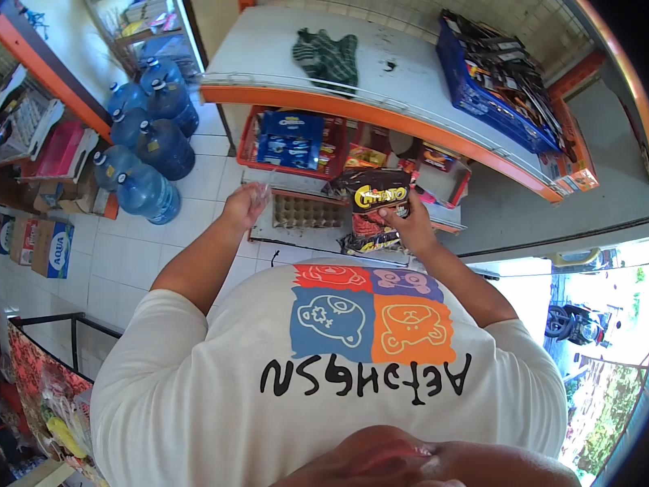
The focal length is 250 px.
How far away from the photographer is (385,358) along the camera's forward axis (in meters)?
0.186

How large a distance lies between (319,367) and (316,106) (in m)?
0.348

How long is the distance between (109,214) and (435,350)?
1.837m

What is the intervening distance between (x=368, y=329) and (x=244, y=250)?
1.192 meters

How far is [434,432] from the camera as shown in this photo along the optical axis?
12.8 cm

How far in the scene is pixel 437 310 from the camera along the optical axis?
8.77 inches

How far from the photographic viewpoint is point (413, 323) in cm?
20.9

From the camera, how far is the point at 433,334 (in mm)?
201

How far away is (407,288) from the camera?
255mm

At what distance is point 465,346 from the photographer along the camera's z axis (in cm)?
19.1

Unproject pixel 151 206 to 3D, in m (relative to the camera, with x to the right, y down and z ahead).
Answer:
(-0.868, -0.197, 1.030)

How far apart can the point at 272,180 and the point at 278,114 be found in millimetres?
234

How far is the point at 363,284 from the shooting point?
0.254m

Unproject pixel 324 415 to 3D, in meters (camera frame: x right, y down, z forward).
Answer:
(0.003, 0.120, 0.145)

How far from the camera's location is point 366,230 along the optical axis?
470mm

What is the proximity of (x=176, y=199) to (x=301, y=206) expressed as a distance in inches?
29.23

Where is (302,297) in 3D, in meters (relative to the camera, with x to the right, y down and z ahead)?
(-0.019, 0.049, 0.222)

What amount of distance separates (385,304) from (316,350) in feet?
0.262

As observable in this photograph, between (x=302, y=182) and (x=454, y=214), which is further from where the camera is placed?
(x=454, y=214)
